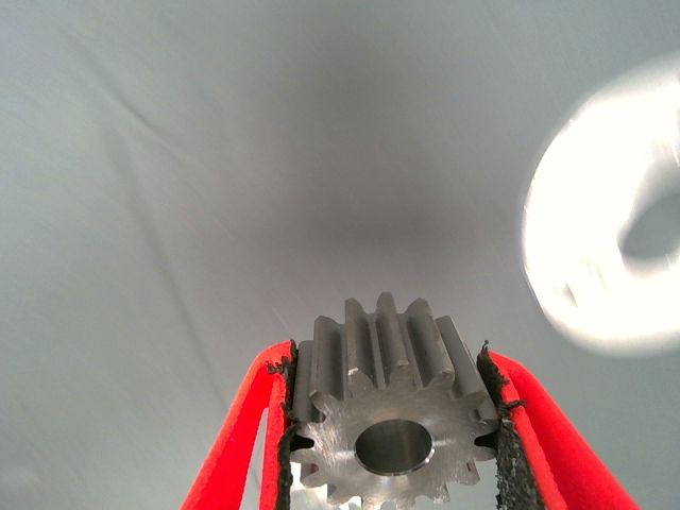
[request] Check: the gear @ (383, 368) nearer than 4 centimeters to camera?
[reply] no
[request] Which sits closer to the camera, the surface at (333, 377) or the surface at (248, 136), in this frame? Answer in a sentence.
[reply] The surface at (333, 377) and the surface at (248, 136) differ in depth, and the closer of them is the surface at (333, 377).
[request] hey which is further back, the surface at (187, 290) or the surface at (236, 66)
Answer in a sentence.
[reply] For the surface at (187, 290) versus the surface at (236, 66), the deeper object is the surface at (187, 290).
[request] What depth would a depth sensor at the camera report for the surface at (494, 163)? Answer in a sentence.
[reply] The surface at (494, 163) sits 19.2 centimeters from the camera.
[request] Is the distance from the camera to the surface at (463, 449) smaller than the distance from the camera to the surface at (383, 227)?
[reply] yes
